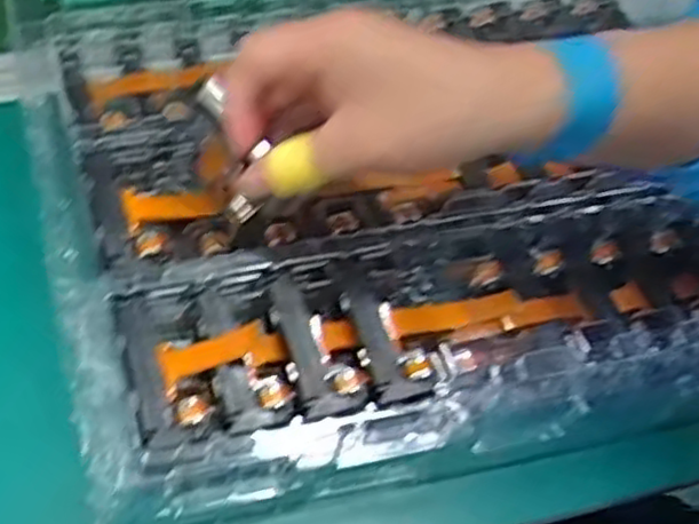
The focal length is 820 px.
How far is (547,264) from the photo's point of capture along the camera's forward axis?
43.0 cm

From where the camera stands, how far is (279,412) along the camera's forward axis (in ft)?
1.083

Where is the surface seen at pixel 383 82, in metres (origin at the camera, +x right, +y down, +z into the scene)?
(0.012, -0.068, 0.332)

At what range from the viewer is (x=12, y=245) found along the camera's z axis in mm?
474

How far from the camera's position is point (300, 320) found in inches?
14.26

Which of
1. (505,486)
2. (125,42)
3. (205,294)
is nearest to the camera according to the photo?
(205,294)

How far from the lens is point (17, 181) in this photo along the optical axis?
45.7cm

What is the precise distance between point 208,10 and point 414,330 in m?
0.219

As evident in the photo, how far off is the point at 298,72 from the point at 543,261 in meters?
0.164

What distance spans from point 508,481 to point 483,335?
72 millimetres

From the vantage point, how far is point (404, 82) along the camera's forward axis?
333 millimetres

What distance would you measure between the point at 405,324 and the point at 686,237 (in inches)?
6.76

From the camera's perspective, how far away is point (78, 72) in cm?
43.6

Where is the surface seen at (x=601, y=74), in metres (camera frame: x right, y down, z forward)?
(0.094, -0.070, 0.347)

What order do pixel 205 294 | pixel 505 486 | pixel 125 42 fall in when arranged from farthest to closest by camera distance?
1. pixel 125 42
2. pixel 505 486
3. pixel 205 294

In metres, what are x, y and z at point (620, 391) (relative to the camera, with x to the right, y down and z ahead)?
(0.127, 0.063, 0.413)

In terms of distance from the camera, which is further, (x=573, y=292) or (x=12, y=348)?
(x=12, y=348)

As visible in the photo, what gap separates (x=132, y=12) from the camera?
0.437m

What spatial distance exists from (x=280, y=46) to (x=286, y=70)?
0.036 ft

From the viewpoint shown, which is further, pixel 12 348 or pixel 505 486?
pixel 12 348

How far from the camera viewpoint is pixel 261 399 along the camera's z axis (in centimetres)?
33.3

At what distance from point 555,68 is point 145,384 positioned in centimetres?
20.3
